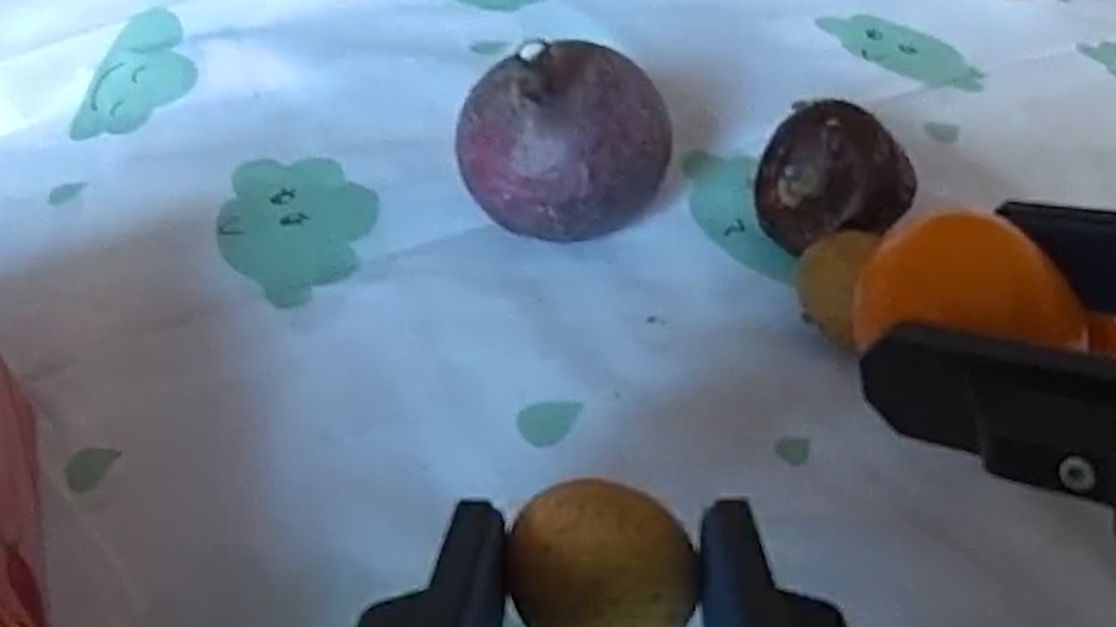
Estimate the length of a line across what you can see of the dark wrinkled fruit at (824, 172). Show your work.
Physical size ≈ 3.9 cm
Opposite edges: (754, 193), (904, 150)
Apparent size = sqrt((904 - 754)^2 + (193 - 150)^2) = 156 px
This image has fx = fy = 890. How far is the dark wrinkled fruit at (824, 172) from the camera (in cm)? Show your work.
Distance = focal length * physical size / apparent size = 890 * 3.9 / 156 = 22.2 cm
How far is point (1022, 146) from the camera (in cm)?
25.9
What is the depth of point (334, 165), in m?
0.246
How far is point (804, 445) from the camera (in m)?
0.175
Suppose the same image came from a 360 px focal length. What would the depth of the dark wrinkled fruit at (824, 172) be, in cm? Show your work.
Distance = focal length * physical size / apparent size = 360 * 3.9 / 156 = 9.0 cm
